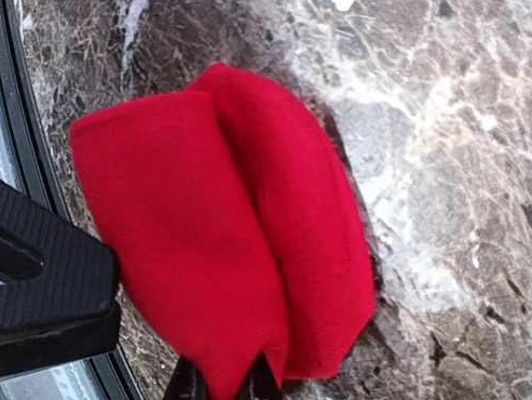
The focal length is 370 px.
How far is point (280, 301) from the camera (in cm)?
7.6
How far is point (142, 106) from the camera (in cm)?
7.1
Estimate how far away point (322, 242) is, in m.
0.070
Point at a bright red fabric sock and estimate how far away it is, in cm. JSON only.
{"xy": [219, 194], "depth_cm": 7.3}
